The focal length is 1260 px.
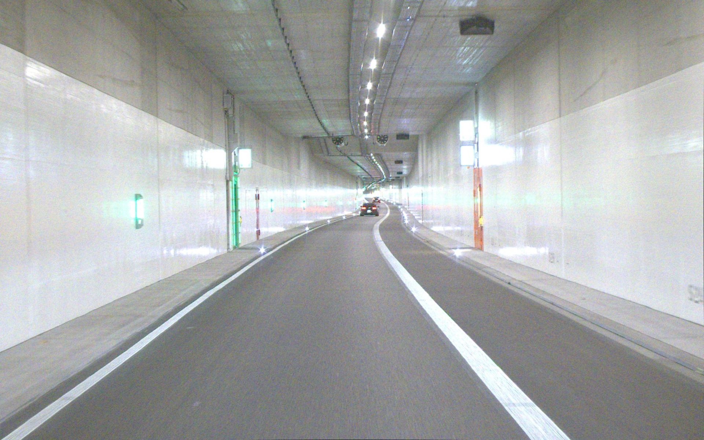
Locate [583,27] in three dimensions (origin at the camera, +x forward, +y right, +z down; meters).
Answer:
(21.95, 4.09, -3.26)

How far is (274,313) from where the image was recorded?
58.7ft

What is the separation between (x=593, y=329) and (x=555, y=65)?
996cm

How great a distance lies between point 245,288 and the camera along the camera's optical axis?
22879mm

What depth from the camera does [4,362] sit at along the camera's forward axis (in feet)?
38.9

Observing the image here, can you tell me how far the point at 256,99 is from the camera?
40.8 m

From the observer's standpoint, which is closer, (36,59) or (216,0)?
(36,59)

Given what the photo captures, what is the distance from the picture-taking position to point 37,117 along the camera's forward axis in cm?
1350

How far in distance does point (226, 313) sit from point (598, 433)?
31.6 ft

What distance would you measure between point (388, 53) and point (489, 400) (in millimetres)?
19564

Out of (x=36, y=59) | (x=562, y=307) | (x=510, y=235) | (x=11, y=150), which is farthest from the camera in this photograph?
(x=510, y=235)

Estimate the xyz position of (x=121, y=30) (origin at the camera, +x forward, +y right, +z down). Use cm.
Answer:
(1847, -336, -271)

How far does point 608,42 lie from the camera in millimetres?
19903

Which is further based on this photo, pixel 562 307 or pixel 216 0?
pixel 216 0

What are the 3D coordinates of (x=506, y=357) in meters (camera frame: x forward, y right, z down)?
(12.87, 1.61, 1.45)

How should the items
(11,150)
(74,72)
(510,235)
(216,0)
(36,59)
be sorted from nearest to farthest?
(11,150) → (36,59) → (74,72) → (216,0) → (510,235)

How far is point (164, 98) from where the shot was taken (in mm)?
22824

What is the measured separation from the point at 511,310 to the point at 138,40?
7250 millimetres

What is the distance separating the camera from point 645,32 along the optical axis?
17565mm

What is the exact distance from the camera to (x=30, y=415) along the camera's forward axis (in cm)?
915

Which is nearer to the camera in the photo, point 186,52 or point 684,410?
point 684,410

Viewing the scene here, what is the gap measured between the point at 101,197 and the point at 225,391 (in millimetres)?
7035

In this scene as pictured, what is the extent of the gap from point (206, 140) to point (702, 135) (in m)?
16.8
